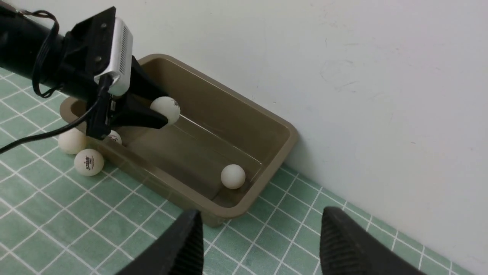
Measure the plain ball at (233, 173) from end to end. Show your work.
Real size ≈ 4.0 cm
Endpoints: (233, 164), (233, 189)
Apparent size = 189 - 164 = 25 px
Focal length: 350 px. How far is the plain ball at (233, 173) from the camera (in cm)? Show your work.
Depth = focal length · real size / apparent size = 350 · 4.0 / 25 = 56.0 cm
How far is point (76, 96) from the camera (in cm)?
38.7
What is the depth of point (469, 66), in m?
0.414
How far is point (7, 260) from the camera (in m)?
0.416
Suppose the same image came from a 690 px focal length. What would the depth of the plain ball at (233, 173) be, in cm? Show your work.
Depth = focal length · real size / apparent size = 690 · 4.0 / 25 = 110.4 cm
